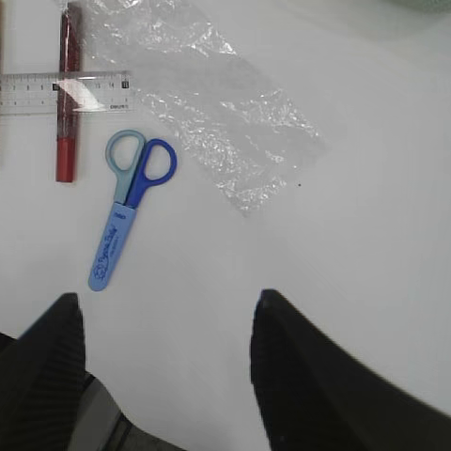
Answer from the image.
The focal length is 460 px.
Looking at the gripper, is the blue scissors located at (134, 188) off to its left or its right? left
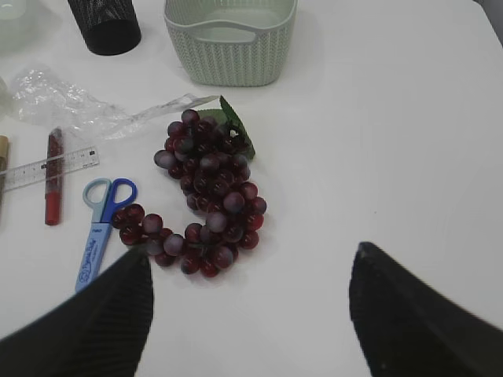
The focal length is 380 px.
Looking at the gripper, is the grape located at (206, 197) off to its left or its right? left
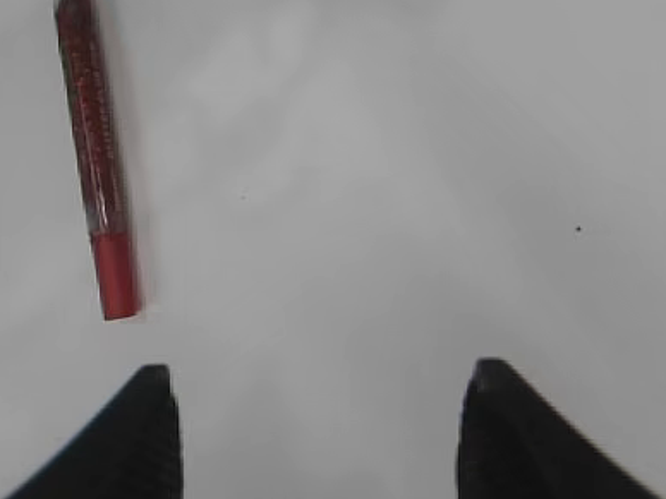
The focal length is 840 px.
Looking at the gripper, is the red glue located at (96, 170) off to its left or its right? left
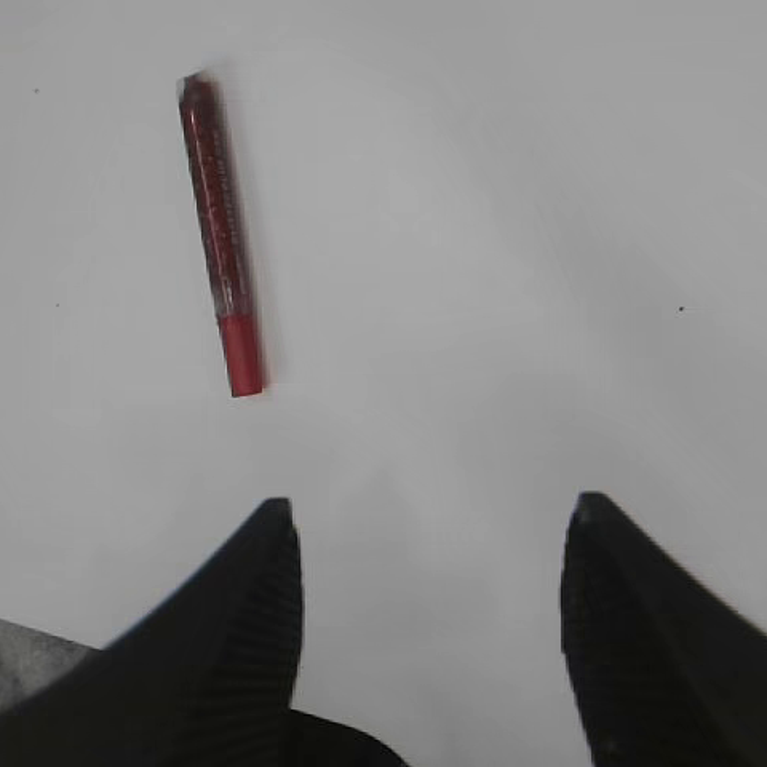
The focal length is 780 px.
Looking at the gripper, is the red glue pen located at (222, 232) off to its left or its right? left
